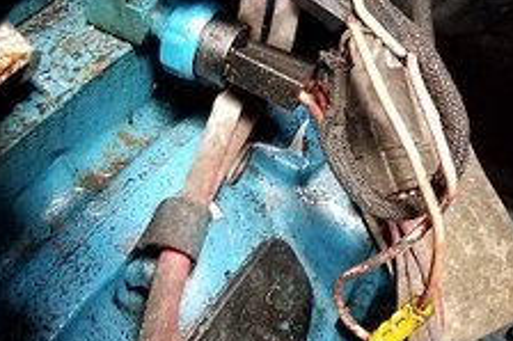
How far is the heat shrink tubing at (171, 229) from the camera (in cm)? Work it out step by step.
Edge pixels: (176, 195), (155, 254)
Actual span: about 2.4 cm
Span in pixels = sqrt((176 - 155)^2 + (254 - 195)^2) = 63 px
Focal length: about 690 px
Depth = focal length * actual span / span in pixels = 690 * 2.4 / 63 = 26.3 cm
